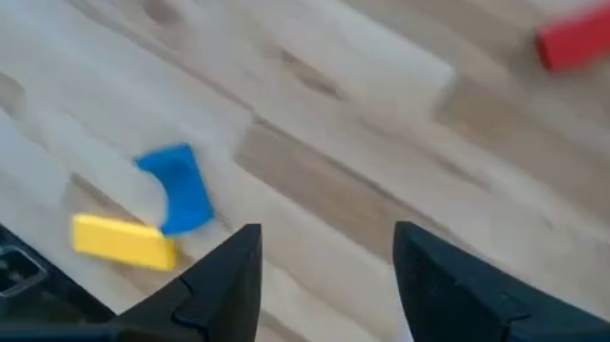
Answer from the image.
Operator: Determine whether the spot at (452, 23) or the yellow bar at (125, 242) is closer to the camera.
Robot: the spot at (452, 23)
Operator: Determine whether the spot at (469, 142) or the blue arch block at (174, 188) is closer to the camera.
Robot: the spot at (469, 142)
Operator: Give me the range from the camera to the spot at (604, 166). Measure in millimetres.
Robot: approx. 250 mm
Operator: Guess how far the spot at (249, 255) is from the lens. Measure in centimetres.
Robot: approx. 8.5 cm
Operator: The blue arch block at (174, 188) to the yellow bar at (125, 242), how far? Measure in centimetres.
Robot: approx. 6.8 cm
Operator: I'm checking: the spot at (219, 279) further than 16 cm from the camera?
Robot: no
